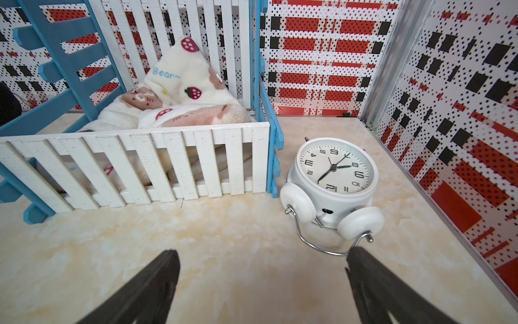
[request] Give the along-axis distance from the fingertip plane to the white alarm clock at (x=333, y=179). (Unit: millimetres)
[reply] That'd be 131 millimetres.
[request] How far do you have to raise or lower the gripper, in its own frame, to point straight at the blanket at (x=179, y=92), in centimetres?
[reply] It's 3.7 centimetres up.
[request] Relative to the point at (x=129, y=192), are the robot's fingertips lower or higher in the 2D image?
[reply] In the 2D image, the robot's fingertips appear lower than the point at (x=129, y=192).
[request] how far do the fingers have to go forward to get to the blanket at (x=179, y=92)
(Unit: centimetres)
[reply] That'd be 33.4 centimetres.
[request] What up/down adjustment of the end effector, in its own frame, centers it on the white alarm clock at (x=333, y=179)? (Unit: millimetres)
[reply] Move 35 millimetres down.
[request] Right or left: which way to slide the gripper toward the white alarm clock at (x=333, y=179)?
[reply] Right, no doubt.
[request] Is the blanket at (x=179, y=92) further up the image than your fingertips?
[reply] Yes.
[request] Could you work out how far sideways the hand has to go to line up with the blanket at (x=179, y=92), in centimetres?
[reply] Something like 17.3 centimetres to the left.
